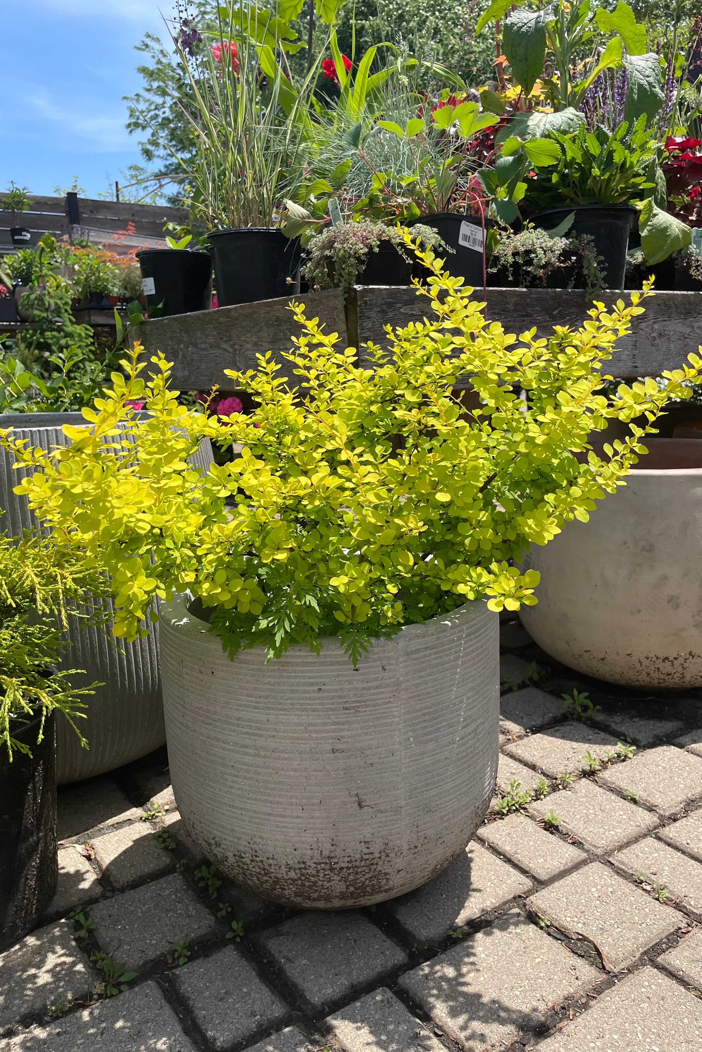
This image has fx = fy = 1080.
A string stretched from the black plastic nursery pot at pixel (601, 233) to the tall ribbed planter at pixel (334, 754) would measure 3.7 feet.
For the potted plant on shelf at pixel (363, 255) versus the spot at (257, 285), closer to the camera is the potted plant on shelf at pixel (363, 255).
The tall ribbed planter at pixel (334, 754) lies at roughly 4.2 feet from the camera.
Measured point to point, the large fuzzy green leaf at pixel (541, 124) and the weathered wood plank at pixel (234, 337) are 2.2 feet apart.
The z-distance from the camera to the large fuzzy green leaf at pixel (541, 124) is 6.2 feet.
